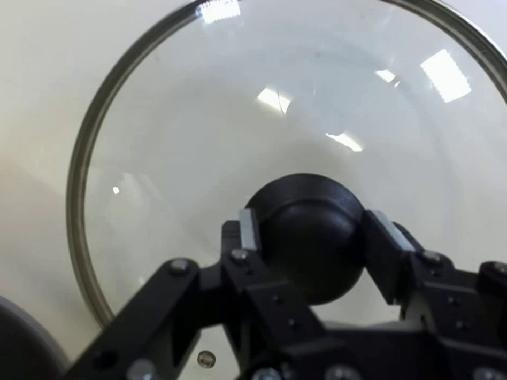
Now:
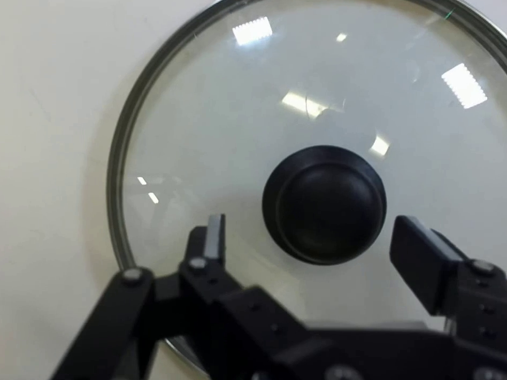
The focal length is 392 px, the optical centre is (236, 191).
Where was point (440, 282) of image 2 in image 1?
on the gripper
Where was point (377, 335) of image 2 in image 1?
on the gripper
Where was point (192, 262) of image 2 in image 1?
on the gripper
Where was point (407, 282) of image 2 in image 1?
on the gripper
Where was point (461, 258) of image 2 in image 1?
on the gripper
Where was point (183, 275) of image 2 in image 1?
on the gripper
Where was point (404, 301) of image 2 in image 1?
hidden
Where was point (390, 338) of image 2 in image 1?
on the gripper
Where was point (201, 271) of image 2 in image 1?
on the gripper
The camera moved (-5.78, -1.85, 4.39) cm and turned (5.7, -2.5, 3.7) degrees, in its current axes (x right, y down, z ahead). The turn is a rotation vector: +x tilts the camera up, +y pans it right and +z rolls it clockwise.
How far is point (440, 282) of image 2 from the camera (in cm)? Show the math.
In image 1: it moves with the camera, so can't triangulate
Estimated depth ~ 13.1 cm
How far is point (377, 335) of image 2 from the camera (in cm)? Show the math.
In image 1: it moves with the camera, so can't triangulate
Estimated depth ~ 9.5 cm
